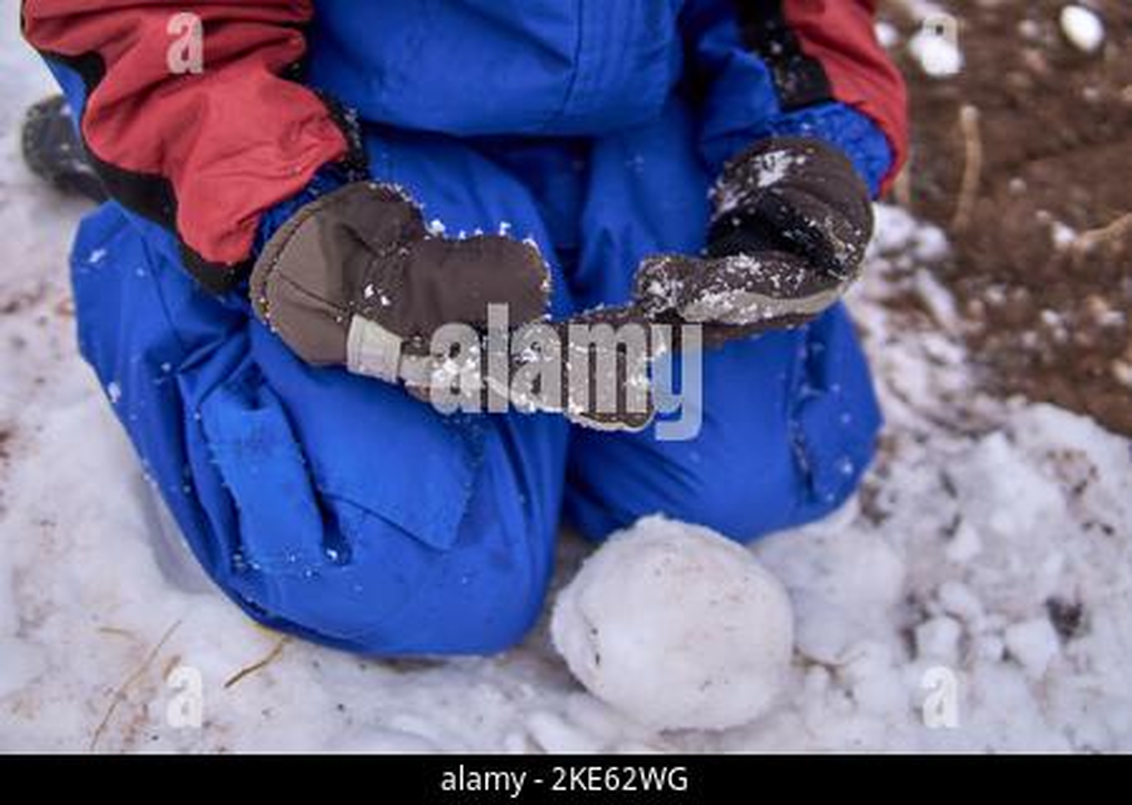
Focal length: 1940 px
Query: What is the length of the twig at x=129, y=682 at its widest or tallest, whichever is longer?
Result: Around 6.8 centimeters.
Query: Is the snowball at x=675, y=627 more than 17 centimeters wide, edge to edge? Yes or no?
Result: No.
Query: The black boot and the blue snow pants: which is further from the camera?
Result: The black boot.
Query: How far should the jaws open to grab the snow-covered mitten at x=386, y=280?
Result: Around 7.7 centimeters.
